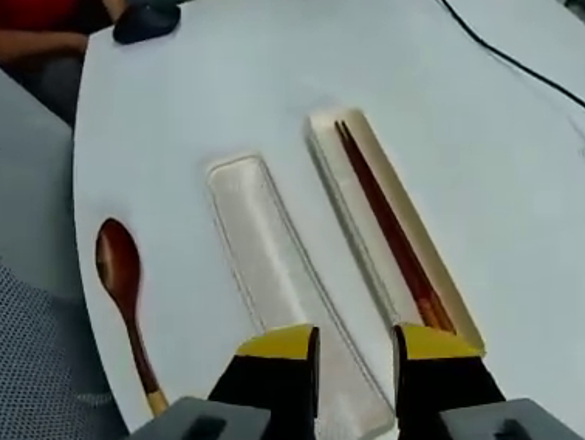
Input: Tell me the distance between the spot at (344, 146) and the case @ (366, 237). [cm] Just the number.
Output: 8.7
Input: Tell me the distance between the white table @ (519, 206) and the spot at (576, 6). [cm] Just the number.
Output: 503.7
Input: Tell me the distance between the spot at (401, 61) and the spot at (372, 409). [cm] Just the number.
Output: 37.4
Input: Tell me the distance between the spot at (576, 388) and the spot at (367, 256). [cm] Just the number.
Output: 24.6
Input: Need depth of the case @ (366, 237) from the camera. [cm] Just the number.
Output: 25.2
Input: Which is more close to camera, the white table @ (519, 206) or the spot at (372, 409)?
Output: spot at (372, 409)
